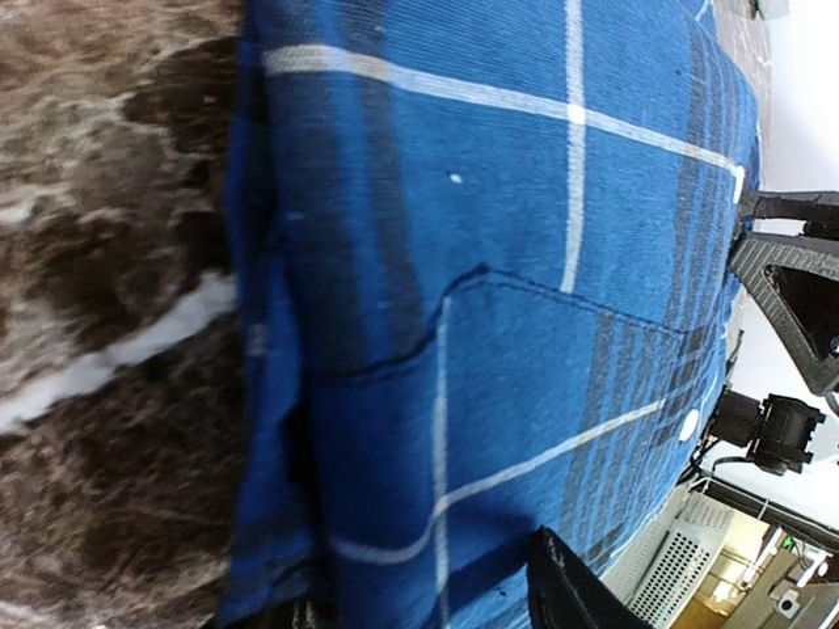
How far is the plaid cloth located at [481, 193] from the end effector fingertips?
[A] 11 cm
[B] 8 cm
B

